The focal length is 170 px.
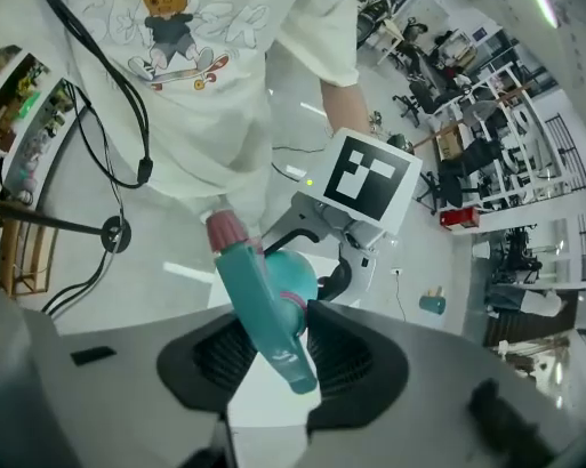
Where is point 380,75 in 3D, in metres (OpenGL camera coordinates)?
(1.743, 2.977, -2.318)

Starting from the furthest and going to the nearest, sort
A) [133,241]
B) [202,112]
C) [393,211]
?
[133,241] > [202,112] > [393,211]

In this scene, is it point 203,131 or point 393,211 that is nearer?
point 393,211

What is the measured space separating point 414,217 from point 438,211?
2.446 ft

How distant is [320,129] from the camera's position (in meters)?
1.72

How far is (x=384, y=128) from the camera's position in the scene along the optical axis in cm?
209.4

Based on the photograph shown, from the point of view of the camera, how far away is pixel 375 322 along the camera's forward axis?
0.242 ft

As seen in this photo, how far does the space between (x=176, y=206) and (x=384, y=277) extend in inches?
86.89

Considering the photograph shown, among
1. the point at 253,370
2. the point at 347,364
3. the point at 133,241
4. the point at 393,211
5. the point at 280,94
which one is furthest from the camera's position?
the point at 280,94

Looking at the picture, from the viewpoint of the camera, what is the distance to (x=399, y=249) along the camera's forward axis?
1967 mm

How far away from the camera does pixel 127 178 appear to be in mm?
1021

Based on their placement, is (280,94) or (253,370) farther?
(280,94)

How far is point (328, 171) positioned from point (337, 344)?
0.12 meters

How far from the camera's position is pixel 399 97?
228.4cm

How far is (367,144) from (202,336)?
153mm

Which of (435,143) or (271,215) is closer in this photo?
(271,215)

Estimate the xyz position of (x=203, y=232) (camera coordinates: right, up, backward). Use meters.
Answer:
(-0.702, 0.005, -1.260)

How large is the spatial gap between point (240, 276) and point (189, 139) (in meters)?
0.28

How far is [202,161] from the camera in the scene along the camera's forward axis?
0.30 meters

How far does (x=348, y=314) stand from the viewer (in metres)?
0.09

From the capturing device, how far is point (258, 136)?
34.1cm

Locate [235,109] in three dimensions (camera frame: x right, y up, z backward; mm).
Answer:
(-97, 213, -240)

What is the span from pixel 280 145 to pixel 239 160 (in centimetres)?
137.4
